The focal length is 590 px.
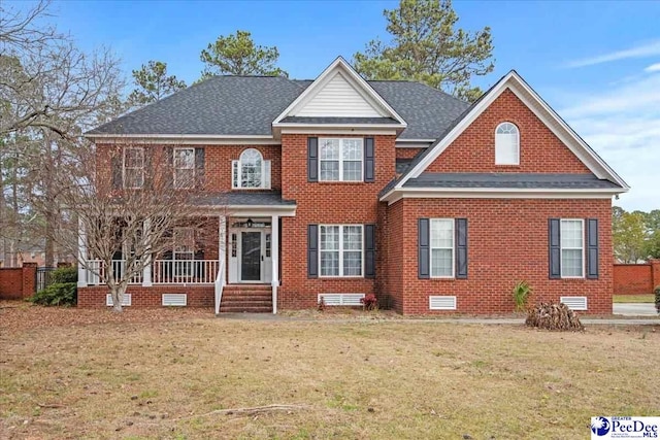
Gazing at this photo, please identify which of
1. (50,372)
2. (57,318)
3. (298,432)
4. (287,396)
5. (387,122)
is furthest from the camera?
(387,122)

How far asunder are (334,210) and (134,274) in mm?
6405

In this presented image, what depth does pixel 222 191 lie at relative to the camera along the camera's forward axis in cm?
1962

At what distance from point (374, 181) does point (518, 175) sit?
439cm

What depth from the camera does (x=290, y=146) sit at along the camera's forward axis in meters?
18.8

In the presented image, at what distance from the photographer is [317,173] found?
742 inches

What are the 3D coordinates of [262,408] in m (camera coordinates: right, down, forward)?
(-0.75, 2.10, 6.58)

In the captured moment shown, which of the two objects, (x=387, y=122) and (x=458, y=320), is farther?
(x=387, y=122)

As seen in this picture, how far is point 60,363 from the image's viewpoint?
9.10 meters

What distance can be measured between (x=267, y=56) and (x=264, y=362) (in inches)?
1275

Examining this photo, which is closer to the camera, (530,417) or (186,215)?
(530,417)

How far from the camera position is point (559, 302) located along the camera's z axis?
17.0m

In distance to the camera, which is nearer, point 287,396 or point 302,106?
point 287,396

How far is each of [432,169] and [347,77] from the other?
14.0 feet

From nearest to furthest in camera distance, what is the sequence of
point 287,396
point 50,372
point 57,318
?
point 287,396 < point 50,372 < point 57,318

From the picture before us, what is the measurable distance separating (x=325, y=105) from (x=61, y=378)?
1270cm

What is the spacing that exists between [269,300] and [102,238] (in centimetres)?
518

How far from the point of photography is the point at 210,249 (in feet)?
62.4

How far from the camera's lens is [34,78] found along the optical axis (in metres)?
12.9

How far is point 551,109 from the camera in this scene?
1727cm

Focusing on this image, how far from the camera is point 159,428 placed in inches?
236

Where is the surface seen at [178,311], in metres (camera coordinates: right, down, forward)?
(-4.33, 2.63, 16.91)

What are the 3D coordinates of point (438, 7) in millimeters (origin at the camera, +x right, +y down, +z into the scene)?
(7256, -14169, 39344)
